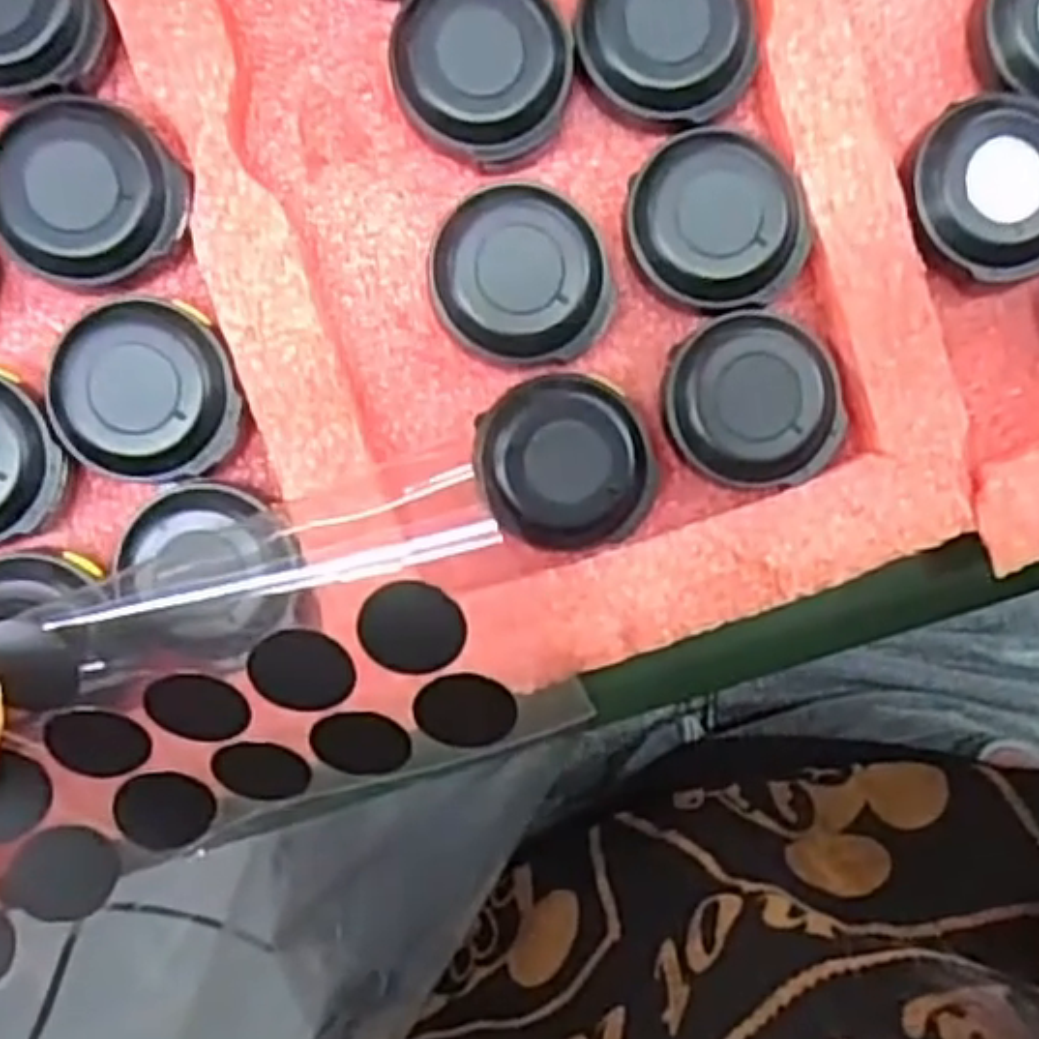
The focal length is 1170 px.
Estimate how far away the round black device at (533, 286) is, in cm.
19.6
